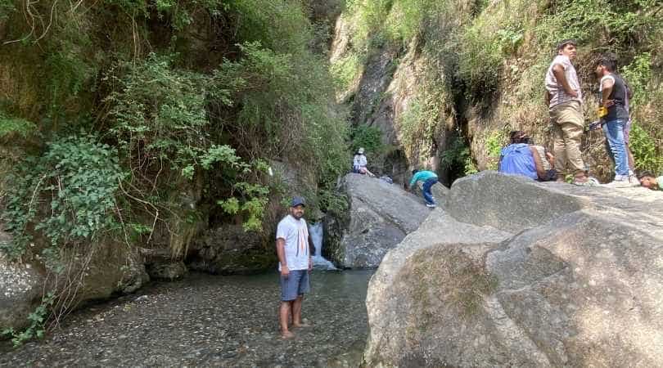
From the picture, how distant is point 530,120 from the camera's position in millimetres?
8430

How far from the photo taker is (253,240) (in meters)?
8.05

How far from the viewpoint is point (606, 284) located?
8.33 ft

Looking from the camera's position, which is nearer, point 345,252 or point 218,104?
point 218,104

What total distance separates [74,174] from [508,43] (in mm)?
9172

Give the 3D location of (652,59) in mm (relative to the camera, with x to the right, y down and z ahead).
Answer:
(5277, -2050, 6465)

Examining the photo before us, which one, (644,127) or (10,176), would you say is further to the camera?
(644,127)

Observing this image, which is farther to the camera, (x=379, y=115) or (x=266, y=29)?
(x=379, y=115)

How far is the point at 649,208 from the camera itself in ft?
11.0

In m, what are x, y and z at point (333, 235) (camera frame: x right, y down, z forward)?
(0.05, 1.22, 9.39)

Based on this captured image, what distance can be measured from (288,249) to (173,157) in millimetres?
2872

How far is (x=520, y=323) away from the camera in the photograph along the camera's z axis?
2.78 meters

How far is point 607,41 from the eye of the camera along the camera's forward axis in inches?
281

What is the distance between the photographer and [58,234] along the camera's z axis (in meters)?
4.84

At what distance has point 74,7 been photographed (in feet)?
17.2

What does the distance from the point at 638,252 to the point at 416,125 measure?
11105mm

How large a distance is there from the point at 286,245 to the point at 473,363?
2.56 m

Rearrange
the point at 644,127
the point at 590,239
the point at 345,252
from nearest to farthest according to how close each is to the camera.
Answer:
1. the point at 590,239
2. the point at 644,127
3. the point at 345,252

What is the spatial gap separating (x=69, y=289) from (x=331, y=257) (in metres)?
5.31

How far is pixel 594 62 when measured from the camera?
7.25 m

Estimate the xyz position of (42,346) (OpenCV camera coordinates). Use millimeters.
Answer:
(-3202, 1798, 4355)

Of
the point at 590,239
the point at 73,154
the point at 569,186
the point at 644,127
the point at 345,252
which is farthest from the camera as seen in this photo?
the point at 345,252

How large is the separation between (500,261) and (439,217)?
1.37 m
